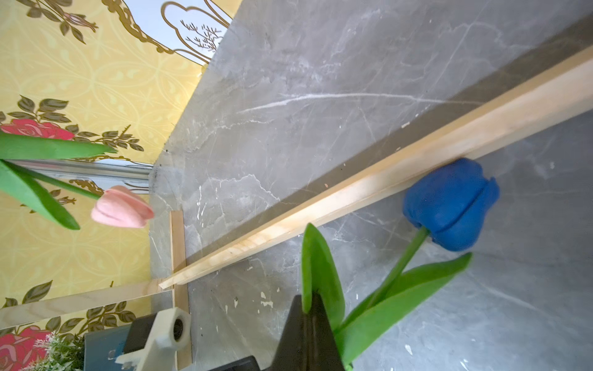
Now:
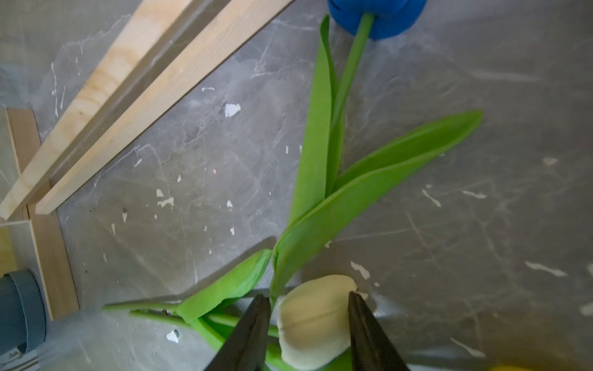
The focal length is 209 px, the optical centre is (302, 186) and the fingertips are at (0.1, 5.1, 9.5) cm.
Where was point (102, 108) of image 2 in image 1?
[244, 252]
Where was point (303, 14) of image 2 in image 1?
[367, 212]
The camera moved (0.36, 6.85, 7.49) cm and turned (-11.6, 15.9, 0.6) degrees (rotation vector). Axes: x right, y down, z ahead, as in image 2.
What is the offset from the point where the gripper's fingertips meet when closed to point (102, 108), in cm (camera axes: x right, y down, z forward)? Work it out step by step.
Match in image 1: (244, 252)
Lens distortion: small, but non-square pixels can throw off triangulation
Depth: about 14.2 cm
Right of the camera: about -13.7 cm
Down from the camera: about -5.0 cm
From the fingertips = (right, down, depth) - fingertips = (-13.7, -5.0, 14.2) - (0.1, 5.1, 9.5) = (-13.8, -10.1, 4.7) cm
Between the fingers? no
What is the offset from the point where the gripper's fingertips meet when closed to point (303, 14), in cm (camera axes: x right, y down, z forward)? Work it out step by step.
Match in image 1: (367, 212)
Lens distortion: small, but non-square pixels can throw off triangulation
Depth: about 11.1 cm
Right of the camera: about 0.0 cm
Down from the camera: about -8.6 cm
From the fingertips = (right, down, depth) - fingertips = (0.0, -8.6, 11.1) - (0.1, 5.1, 9.5) = (-0.1, -13.7, 1.6) cm
Between the fingers? no
